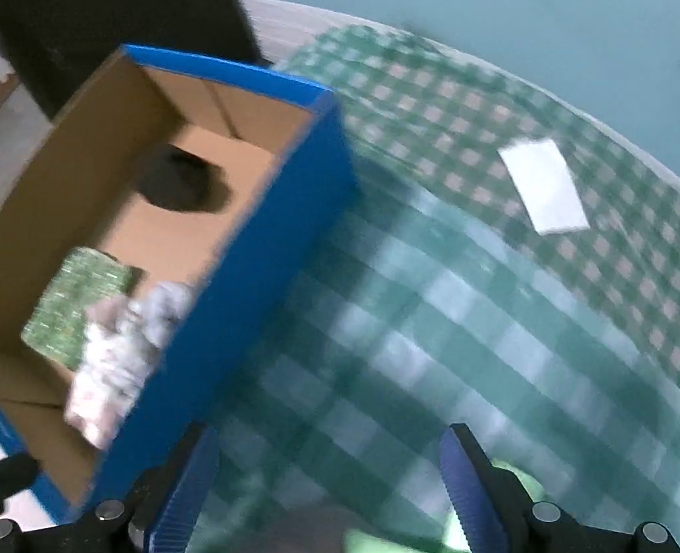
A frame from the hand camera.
Which is further off, the surface at <627, 68> or the surface at <636, 407>? Answer in a sentence.
=> Between the surface at <627, 68> and the surface at <636, 407>, the one lying at greater depth is the surface at <627, 68>.
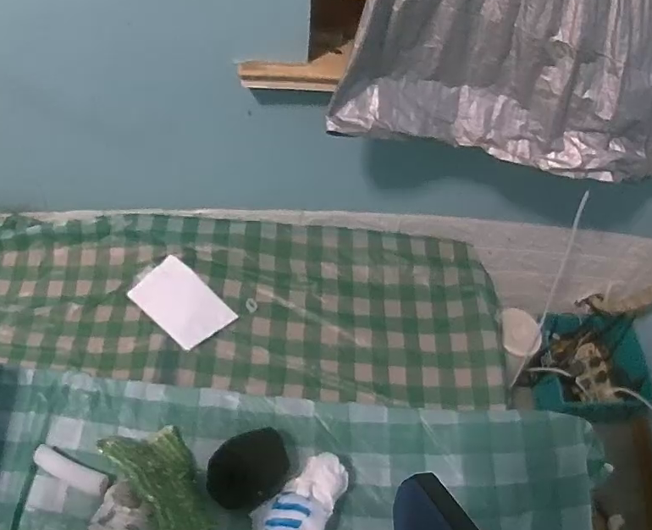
Which is further off, the surface at <54, 304> or the surface at <563, 453>? Answer in a sentence.
=> Between the surface at <54, 304> and the surface at <563, 453>, the one lying at greater depth is the surface at <54, 304>.
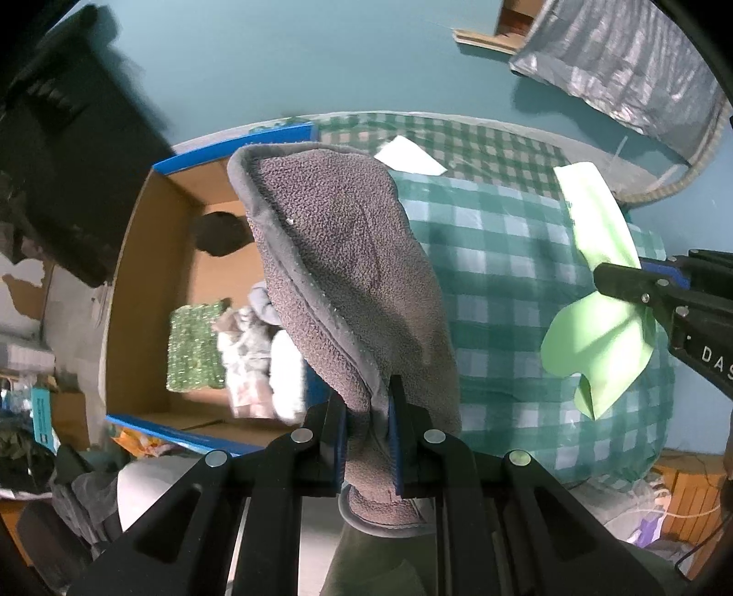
Which is further off, the surface at <454, 110> or the surface at <352, 197>? Answer in a sentence.
=> Between the surface at <454, 110> and the surface at <352, 197>, the one lying at greater depth is the surface at <454, 110>.
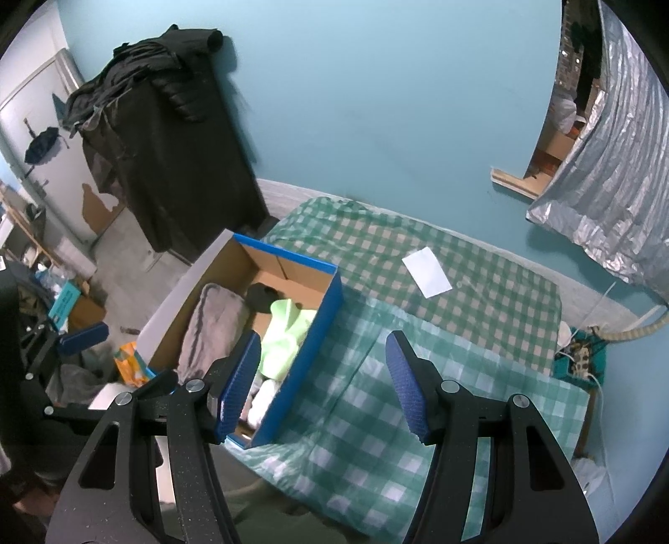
Which is further off, the surface at <351, 421> or the surface at <397, 208>? Answer in a sentence.
=> Between the surface at <351, 421> and the surface at <397, 208>, the one lying at greater depth is the surface at <397, 208>.
